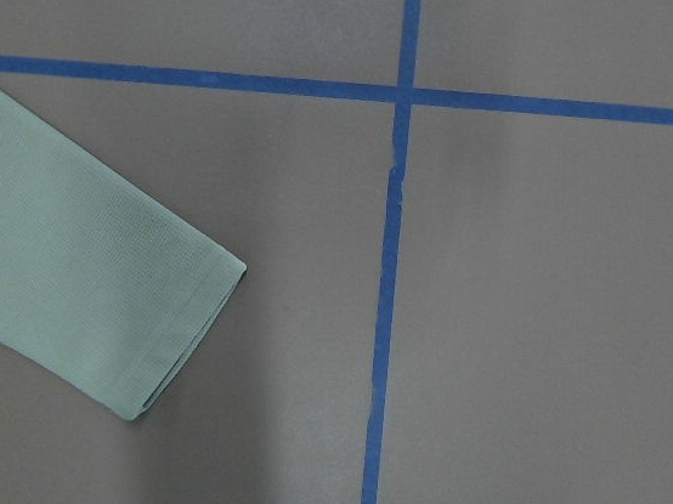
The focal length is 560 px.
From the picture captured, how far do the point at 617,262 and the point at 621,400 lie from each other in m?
0.088

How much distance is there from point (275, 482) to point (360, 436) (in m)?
0.062

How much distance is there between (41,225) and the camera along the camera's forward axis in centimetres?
35.0

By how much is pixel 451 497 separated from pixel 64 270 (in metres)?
0.284

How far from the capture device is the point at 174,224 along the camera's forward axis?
34.9 cm

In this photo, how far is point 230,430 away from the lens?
0.356 m

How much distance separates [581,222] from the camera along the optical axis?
0.350 m

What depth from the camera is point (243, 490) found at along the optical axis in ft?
1.174

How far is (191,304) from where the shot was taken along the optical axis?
35.2 cm

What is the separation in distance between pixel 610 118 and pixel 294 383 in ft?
0.843

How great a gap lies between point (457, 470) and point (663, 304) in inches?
6.61

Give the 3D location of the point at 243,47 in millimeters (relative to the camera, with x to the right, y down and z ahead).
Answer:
(-57, -125, 346)

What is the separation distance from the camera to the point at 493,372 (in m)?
0.355

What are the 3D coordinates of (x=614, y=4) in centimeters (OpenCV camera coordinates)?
(17.0, -15.2, 34.5)

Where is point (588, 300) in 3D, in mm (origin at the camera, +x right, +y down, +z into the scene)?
(159, 31, 353)

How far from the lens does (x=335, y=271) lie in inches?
13.86

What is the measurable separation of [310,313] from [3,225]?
0.199 metres

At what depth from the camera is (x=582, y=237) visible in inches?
13.82
